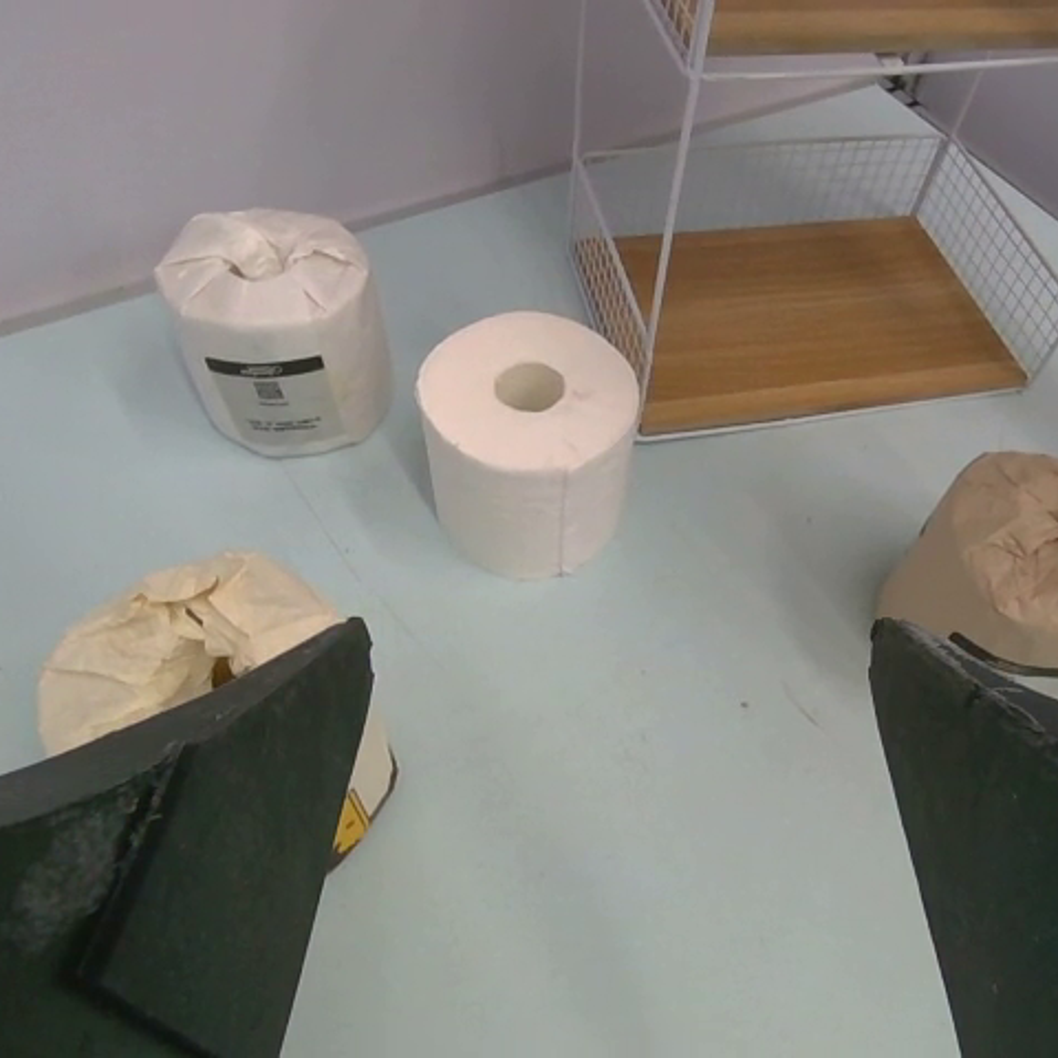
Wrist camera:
Camera distance of the bare white roll at (527,402)? Reply in plain English. The depth is 461 millimeters.
The bare white roll at (527,402) width? Reply in plain English. Close to 106 millimeters.
